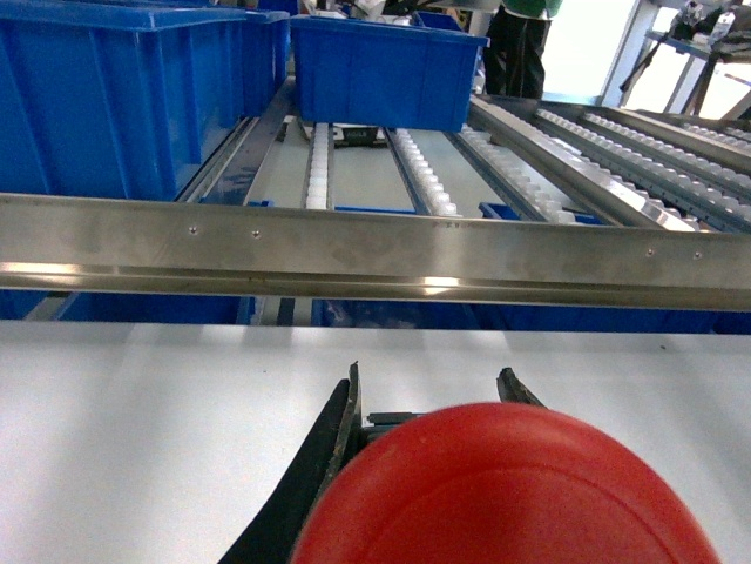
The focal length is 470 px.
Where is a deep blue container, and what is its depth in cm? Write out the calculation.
Position in the image: (366, 73)
Edge pixels: (295, 67), (471, 82)
Apparent span = sqrt((471 - 295)**2 + (82 - 67)**2) = 177 px
Real span ~ 31.9 cm
Distance = focal length * real span / apparent span = 470 * 31.9 / 177 = 84.7 cm
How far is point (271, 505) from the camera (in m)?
0.073
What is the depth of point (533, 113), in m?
1.334
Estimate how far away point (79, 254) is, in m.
0.434
